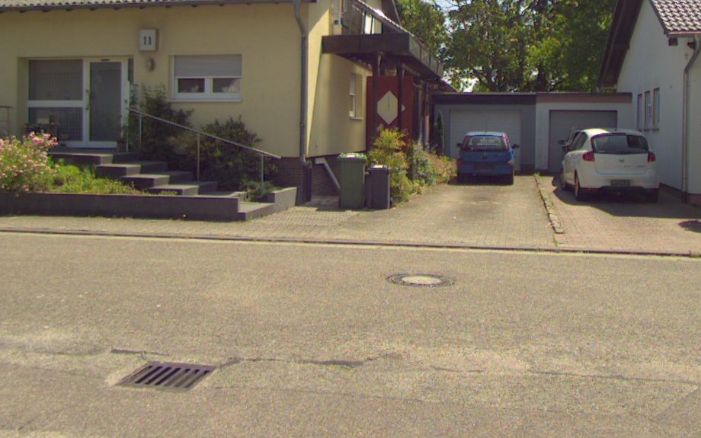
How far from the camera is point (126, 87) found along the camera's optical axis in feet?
51.8

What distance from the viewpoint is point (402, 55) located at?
1985 centimetres

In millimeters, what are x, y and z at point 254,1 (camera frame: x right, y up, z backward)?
(-2027, 4432, -15493)

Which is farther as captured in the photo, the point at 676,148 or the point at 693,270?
the point at 676,148

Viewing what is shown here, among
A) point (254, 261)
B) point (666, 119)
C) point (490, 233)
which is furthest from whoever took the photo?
point (666, 119)

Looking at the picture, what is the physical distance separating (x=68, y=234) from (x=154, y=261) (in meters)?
2.56

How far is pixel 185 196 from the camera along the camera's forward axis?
1265cm

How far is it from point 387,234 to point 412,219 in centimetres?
195

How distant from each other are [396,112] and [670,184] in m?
6.98

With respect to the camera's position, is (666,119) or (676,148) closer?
(676,148)

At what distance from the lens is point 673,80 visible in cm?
1759

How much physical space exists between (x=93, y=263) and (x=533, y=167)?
60.7 ft

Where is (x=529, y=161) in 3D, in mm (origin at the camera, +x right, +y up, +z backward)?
(6153, 1957, -25996)

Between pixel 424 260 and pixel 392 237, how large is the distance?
1977mm

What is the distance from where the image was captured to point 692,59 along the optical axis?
1608 centimetres

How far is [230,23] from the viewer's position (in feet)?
51.4

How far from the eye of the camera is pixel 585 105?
1010 inches

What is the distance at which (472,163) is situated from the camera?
21465mm

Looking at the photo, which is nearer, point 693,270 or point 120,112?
point 693,270

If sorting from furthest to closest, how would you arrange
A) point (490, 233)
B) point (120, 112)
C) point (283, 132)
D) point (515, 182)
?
point (515, 182), point (120, 112), point (283, 132), point (490, 233)

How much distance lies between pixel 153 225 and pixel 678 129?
456 inches

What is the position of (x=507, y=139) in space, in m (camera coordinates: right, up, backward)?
(4.64, 2.30, -22.28)

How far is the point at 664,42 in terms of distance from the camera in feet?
61.5
